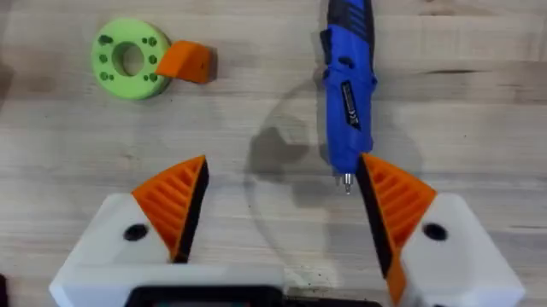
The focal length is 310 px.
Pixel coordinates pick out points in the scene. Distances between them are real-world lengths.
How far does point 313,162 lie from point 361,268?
5.63 inches

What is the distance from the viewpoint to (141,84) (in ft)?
1.14

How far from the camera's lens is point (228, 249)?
0.39m

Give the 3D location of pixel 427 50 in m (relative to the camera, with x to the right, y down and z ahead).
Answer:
(0.163, -0.107, 0.339)

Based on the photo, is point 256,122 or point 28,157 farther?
point 28,157

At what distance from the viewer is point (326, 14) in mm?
342

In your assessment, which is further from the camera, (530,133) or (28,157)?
(28,157)

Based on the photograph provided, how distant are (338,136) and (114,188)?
0.925 feet

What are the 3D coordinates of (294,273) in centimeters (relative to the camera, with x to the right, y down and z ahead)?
(2.1, 15.5, 38.6)

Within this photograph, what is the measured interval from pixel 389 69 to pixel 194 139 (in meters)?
0.24

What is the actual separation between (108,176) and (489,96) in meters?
0.45

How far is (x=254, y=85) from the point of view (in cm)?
35.9

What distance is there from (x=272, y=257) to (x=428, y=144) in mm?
227

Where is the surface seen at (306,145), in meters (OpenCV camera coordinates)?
(0.034, -0.004, 0.363)

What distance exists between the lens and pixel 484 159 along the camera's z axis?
1.144ft

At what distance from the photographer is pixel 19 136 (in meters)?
0.39

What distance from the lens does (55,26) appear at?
36.9cm

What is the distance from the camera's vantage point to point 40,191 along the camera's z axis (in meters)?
0.40

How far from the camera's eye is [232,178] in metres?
0.38

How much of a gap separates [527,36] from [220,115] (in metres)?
0.34
